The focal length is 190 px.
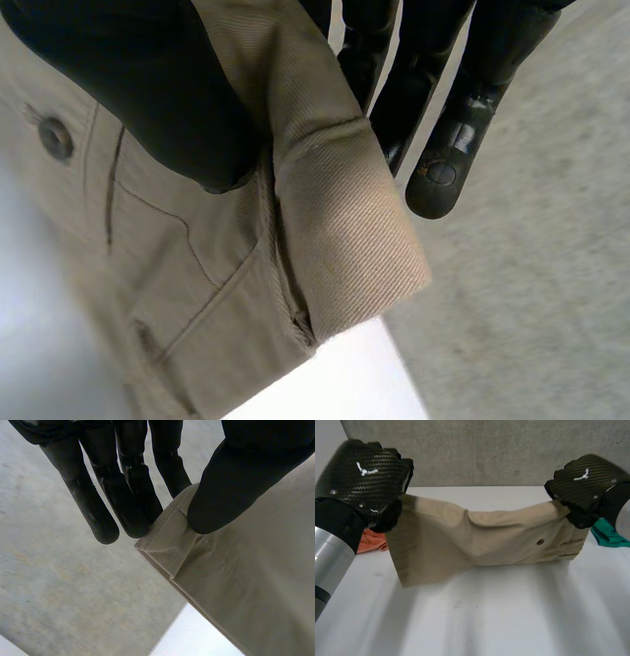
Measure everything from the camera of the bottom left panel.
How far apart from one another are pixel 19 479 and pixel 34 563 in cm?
30.8

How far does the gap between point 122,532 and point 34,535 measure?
0.312 metres

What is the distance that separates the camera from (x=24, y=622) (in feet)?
2.144

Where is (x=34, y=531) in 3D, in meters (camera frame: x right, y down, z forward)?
(-0.442, -0.030, 0.688)

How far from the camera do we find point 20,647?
2.106 ft

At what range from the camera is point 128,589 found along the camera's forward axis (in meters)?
0.746

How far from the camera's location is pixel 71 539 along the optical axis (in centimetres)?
71.5

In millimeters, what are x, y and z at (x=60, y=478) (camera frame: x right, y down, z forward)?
(-369, -231, 725)

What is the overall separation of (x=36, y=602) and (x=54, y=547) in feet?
0.655

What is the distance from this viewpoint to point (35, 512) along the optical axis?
0.695 metres

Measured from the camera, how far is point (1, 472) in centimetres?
68.0

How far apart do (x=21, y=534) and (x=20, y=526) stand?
0.030 meters

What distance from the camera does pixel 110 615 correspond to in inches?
28.40

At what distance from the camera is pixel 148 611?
75.6cm

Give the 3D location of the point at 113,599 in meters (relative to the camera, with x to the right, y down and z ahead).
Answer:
(-0.168, 0.228, 0.729)

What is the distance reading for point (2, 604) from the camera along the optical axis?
25.36 inches

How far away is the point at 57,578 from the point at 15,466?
43.2 centimetres

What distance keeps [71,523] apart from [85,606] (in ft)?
1.023
